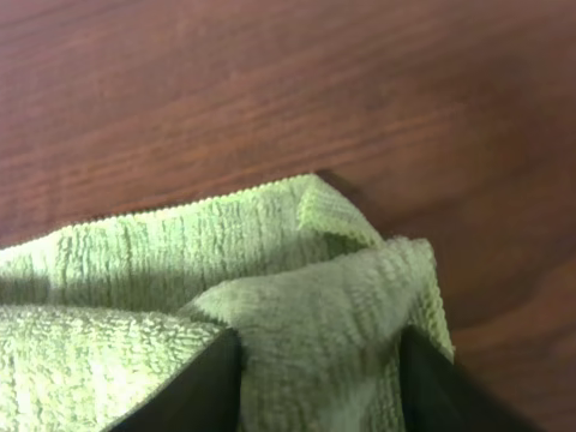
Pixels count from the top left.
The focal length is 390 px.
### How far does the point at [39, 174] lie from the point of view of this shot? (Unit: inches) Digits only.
6.9

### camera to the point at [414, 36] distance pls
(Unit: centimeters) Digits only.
15.1

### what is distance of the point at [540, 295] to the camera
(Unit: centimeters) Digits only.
11.3

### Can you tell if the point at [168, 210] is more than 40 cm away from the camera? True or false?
False

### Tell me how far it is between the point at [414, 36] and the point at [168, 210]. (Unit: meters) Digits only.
0.118

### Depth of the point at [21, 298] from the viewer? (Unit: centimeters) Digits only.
15.4

